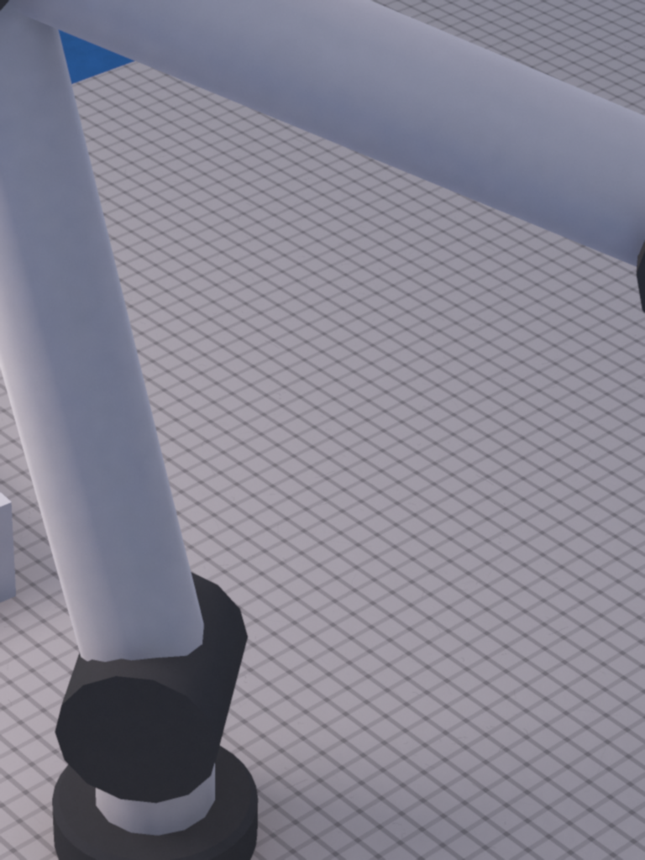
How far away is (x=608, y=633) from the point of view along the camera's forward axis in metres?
1.699

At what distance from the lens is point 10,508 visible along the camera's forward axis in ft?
5.490

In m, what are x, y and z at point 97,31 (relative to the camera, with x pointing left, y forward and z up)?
(0.103, 1.215, 0.182)

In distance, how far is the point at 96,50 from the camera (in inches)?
163.54

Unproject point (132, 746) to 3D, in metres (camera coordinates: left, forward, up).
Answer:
(0.102, 1.431, -0.170)

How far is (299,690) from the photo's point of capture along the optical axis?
1.645 metres

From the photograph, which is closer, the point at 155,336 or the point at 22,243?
the point at 22,243

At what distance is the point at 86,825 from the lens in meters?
1.490

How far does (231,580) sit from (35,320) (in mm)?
466

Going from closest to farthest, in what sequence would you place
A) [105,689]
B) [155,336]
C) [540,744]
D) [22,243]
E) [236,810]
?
[22,243], [105,689], [236,810], [540,744], [155,336]

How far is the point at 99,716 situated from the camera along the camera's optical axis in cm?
142.2

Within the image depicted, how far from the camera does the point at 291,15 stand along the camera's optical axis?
121.1 cm

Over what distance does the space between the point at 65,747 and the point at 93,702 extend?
1.50 inches

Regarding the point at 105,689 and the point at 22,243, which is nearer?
the point at 22,243

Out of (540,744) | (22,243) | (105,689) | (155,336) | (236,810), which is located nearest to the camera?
(22,243)

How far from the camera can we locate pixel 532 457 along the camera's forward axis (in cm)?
185.8

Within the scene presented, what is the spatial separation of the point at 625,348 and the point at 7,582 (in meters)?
0.531

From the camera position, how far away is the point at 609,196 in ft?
4.061

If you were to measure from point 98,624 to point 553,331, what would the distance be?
0.679 metres

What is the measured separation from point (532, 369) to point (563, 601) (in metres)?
0.273

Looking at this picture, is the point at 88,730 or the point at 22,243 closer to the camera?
the point at 22,243

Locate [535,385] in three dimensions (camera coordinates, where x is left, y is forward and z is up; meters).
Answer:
(-0.155, 1.932, 0.032)

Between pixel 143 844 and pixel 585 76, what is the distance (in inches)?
42.09
